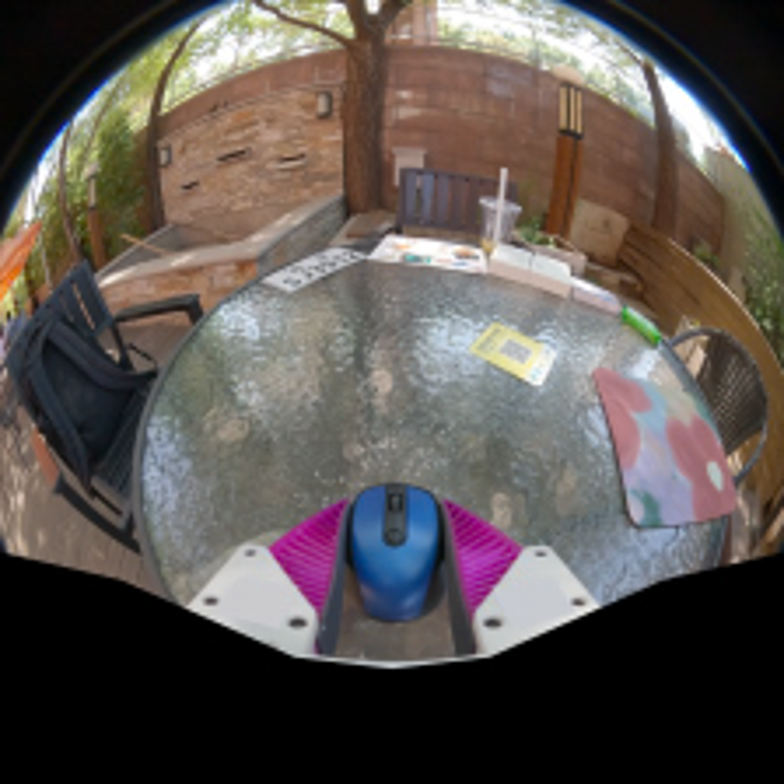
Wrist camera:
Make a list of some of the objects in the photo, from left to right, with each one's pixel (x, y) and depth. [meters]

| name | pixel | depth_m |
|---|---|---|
| black chair | [428, 197] | 1.038 |
| clear plastic cup | [488, 208] | 0.505 |
| yellow card | [505, 348] | 0.334 |
| green marker | [649, 330] | 0.379 |

